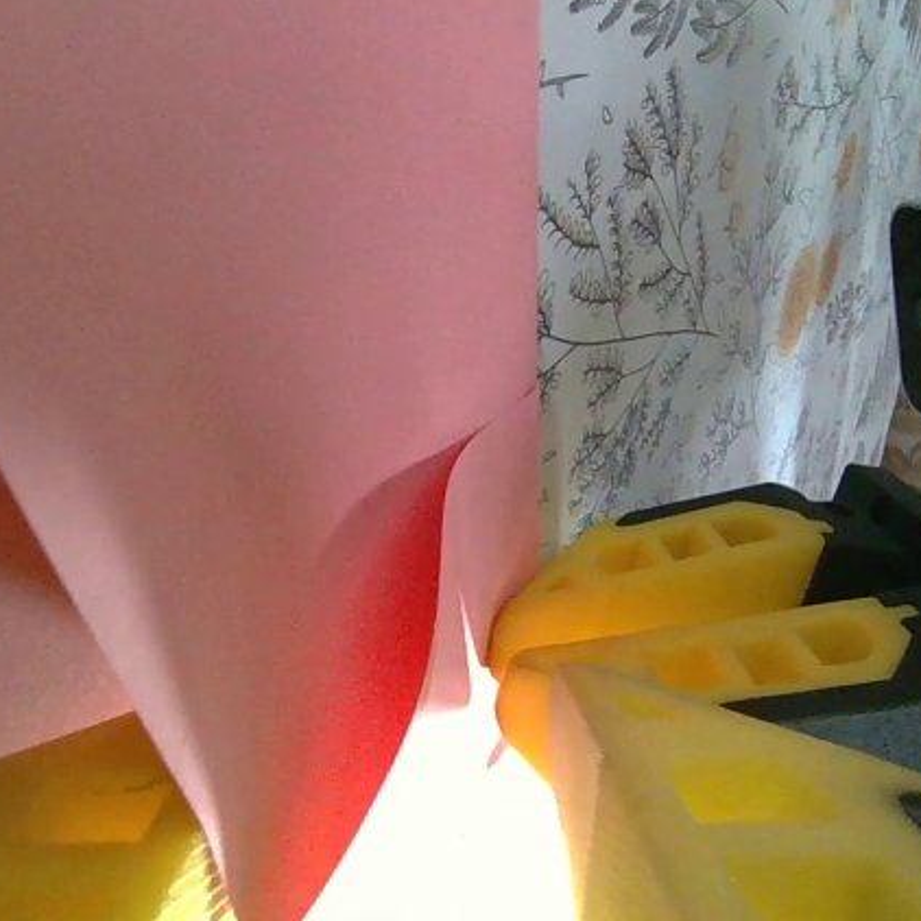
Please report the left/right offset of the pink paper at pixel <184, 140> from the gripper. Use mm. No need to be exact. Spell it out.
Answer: Left: twenty-one millimetres
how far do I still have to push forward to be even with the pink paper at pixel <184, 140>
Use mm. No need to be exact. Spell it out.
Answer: Eight millimetres
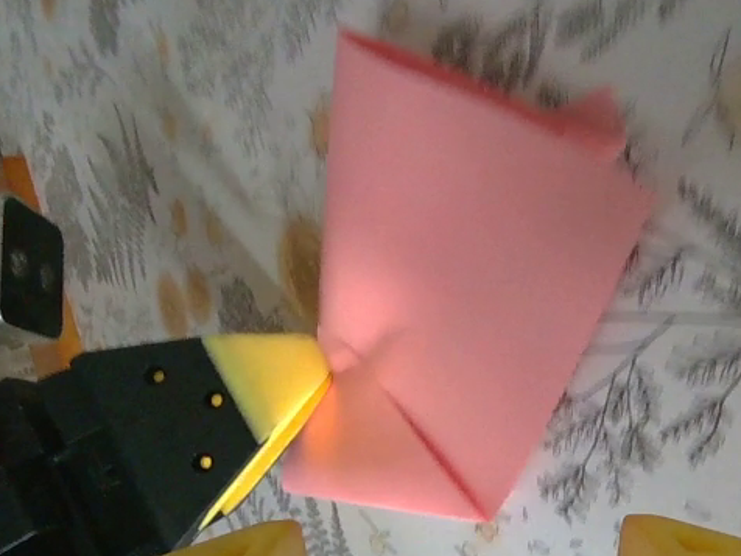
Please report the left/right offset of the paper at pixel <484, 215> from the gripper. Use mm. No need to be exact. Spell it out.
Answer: Right: seven millimetres
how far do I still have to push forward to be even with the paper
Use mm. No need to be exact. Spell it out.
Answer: Seventy-eight millimetres
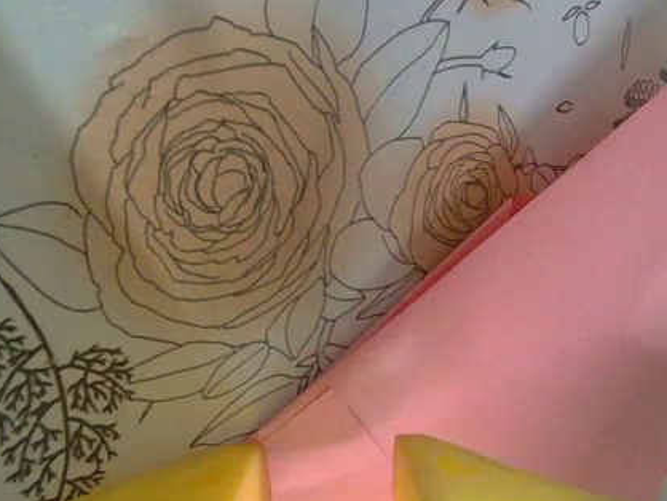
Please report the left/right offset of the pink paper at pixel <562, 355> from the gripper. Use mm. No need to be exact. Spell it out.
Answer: Right: forty-eight millimetres
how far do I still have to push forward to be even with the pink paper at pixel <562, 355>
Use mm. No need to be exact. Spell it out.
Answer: Thirty-four millimetres
